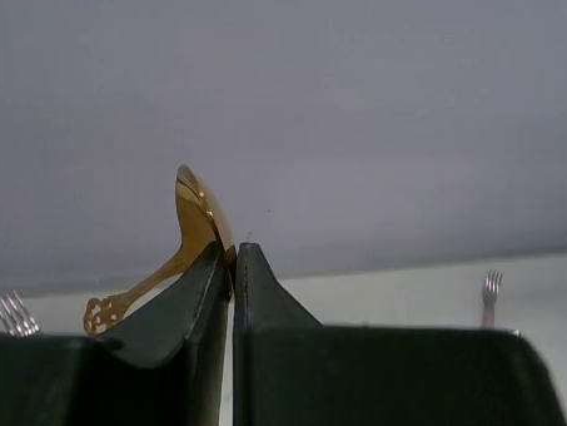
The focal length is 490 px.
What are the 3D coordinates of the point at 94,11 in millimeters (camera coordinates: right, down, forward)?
(-181, -192, 448)

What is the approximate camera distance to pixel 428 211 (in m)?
0.835

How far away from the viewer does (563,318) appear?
0.838m

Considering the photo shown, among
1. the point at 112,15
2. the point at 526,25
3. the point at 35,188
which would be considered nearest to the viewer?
the point at 112,15

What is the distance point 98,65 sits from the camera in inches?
19.16

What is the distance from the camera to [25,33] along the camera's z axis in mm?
441

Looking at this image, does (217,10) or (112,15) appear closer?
(112,15)

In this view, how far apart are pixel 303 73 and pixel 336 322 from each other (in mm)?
365

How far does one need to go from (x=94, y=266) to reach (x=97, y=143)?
0.218 m

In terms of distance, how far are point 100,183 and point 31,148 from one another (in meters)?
0.092

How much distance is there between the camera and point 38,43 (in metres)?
0.451

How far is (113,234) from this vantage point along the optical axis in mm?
659

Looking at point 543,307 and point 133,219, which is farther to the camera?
point 543,307

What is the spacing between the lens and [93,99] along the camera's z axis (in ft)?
1.678

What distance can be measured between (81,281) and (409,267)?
53.0 centimetres

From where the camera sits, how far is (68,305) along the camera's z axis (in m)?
0.651

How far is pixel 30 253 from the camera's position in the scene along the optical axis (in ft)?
2.090

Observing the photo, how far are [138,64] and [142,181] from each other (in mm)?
163

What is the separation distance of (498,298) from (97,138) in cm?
68.1

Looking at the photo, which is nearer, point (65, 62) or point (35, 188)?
point (65, 62)

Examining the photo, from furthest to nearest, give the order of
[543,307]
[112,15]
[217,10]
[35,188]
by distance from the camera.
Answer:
[543,307], [35,188], [217,10], [112,15]

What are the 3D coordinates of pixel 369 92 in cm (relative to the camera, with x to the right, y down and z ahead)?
(10.8, -15.2, 62.1)

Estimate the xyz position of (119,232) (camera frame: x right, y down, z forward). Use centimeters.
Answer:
(-22.6, 2.7, 66.0)
